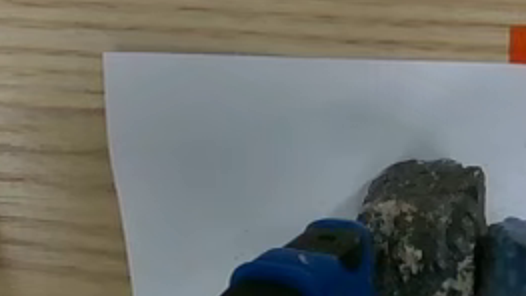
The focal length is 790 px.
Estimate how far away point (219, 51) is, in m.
0.120
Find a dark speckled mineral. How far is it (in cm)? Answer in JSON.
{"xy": [425, 207], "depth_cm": 13.3}
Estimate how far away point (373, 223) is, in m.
0.139
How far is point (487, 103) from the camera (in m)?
0.121
